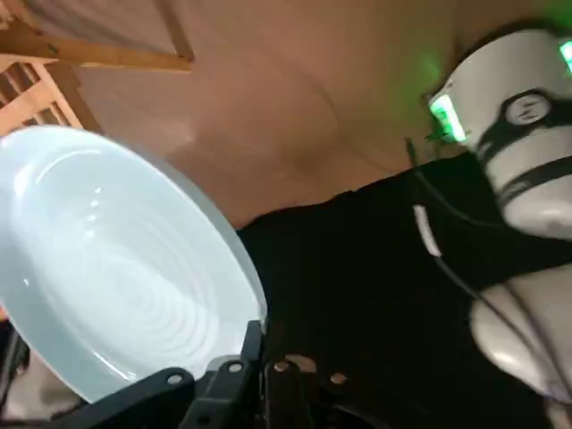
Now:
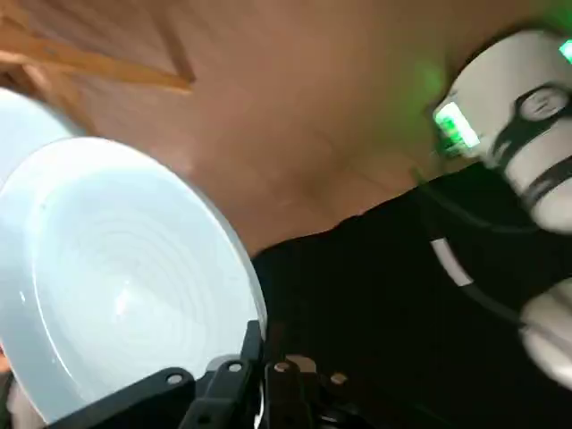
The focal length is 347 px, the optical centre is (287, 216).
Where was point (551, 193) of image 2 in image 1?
[524, 195]
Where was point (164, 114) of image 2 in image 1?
[165, 88]
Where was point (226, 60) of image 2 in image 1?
[225, 41]
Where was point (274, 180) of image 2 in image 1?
[272, 154]
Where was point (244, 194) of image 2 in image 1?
[243, 164]
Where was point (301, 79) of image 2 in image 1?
[299, 62]
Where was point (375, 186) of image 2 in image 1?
[371, 165]
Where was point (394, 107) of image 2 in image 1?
[392, 93]
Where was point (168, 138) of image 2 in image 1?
[169, 110]
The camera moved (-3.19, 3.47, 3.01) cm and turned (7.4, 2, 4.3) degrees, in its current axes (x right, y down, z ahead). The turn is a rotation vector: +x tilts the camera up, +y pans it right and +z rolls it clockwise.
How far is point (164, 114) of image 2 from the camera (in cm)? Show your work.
Same point in image 1: (165, 88)
Lens distortion: small
With the camera's turn undone = (165, 88) rotated by (-7.4, -2, -4.3) degrees = (149, 145)
Disparity in y = 145 − 114 = 31 px
Pixels from centre = 145 − 216 = -71 px
Depth = (focal length × move down − pixels from centre × move ahead) / disparity = (347 × 3.47 − (-71) × 3.01) / 31 = (1204.09 − (-213.71)) / 31 = 1417.8 / 31 = 45.7 cm
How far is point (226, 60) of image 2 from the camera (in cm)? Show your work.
Same point in image 1: (225, 41)
Lens distortion: small
With the camera's turn undone = (225, 41) rotated by (-7.4, -2, -4.3) degrees = (205, 98)
Disparity in y = 98 − 60 = 38 px
Pixels from centre = 98 − 216 = -118 px
Depth = (focal length × move down − pixels from centre × move ahead) / disparity = (347 × 3.47 − (-118) × 3.01) / 38 = (1204.09 − (-355.18)) / 38 = 1559.27 / 38 = 41.0 cm
